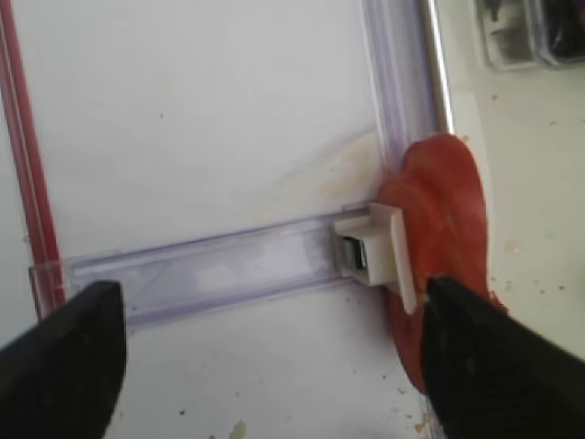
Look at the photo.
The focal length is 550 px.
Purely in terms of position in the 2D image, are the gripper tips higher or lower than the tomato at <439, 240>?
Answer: lower
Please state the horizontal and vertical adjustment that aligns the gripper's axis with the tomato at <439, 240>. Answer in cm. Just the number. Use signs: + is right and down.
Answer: [6.3, 2.3]
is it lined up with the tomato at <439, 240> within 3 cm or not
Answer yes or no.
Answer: no
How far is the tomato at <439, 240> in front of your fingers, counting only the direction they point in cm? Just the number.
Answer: 8.4
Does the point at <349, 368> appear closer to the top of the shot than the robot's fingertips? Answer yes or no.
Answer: no
